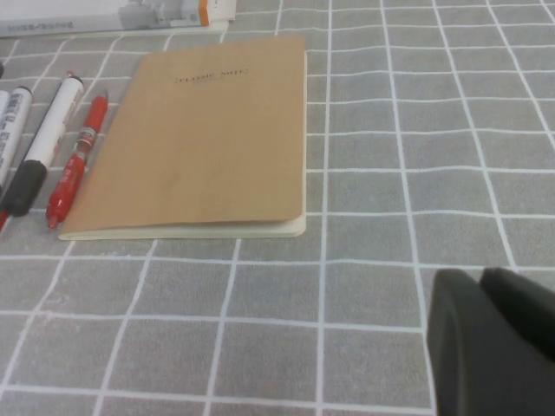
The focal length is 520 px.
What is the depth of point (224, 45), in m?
0.42
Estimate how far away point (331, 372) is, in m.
0.23
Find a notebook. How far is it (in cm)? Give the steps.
Location: (209, 139)
Edges: (105, 138), (305, 136)
Apparent size = √((305 - 105)² + (138 - 136)²) = 200 px
True size ≈ 13.7 cm
Depth = focal length × true size / apparent size = 520 × 13.7 / 200 = 35.6 cm
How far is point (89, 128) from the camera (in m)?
0.37
